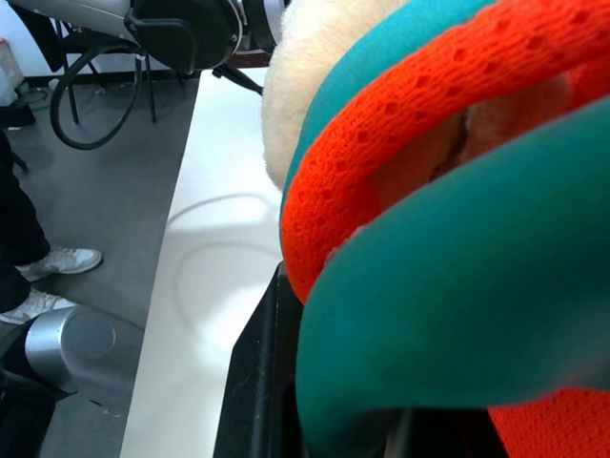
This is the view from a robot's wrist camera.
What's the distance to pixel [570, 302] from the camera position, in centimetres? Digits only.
5.4
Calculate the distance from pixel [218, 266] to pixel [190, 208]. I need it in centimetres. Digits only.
9.0
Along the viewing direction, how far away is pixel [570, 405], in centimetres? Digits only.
8.4
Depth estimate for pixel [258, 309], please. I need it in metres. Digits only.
0.071
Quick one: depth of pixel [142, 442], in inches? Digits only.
9.5
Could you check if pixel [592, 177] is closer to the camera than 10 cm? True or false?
true
